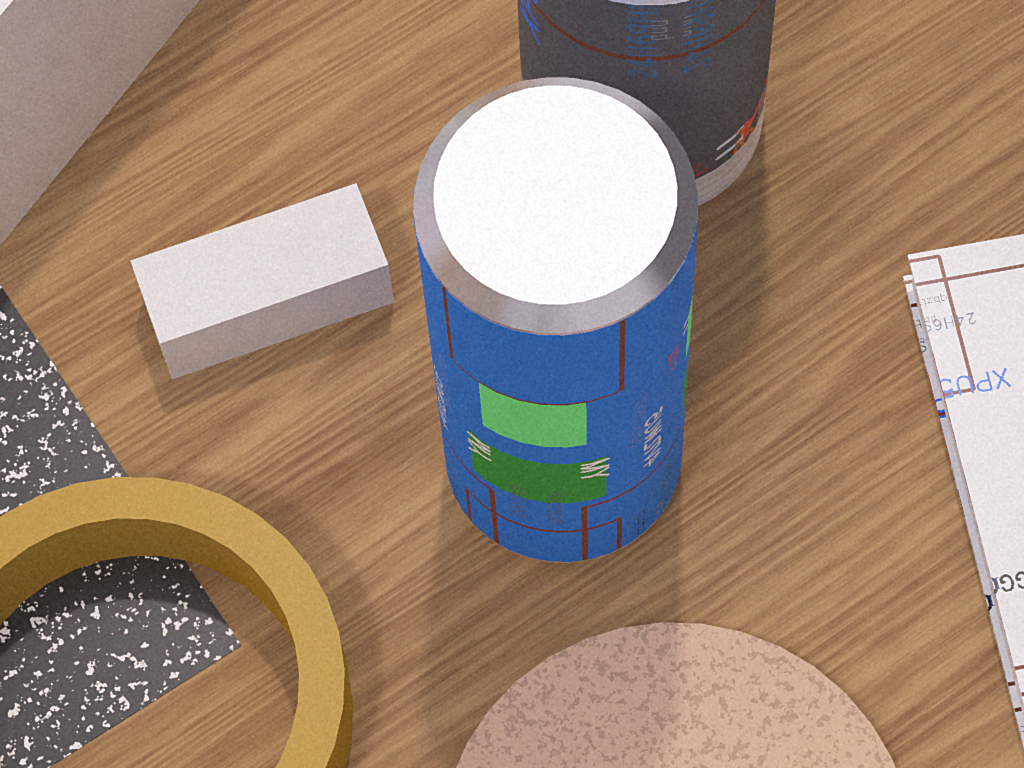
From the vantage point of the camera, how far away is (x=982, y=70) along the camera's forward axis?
0.721 meters

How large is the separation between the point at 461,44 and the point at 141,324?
0.338ft

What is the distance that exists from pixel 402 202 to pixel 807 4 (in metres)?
0.109

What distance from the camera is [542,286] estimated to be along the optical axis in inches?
21.87

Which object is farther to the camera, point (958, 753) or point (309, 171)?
point (309, 171)

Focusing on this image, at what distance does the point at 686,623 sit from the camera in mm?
666

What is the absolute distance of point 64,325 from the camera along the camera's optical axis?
702 millimetres

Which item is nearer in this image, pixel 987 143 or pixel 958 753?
pixel 958 753

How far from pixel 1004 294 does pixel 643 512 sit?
9.8 cm

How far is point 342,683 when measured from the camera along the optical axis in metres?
0.642

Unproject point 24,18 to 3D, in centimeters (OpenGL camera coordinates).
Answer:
(-10.5, 7.9, -65.9)

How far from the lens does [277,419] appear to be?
2.269 feet

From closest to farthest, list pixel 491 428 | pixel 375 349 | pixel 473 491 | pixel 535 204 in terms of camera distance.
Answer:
1. pixel 535 204
2. pixel 491 428
3. pixel 473 491
4. pixel 375 349

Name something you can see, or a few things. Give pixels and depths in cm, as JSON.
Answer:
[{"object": "block", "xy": [264, 281], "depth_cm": 68.2}]

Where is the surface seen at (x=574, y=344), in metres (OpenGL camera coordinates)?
(0.012, 0.007, -0.561)

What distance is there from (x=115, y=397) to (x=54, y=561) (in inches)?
1.79

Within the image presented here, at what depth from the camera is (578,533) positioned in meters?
0.655

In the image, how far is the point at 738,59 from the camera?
2.147 feet
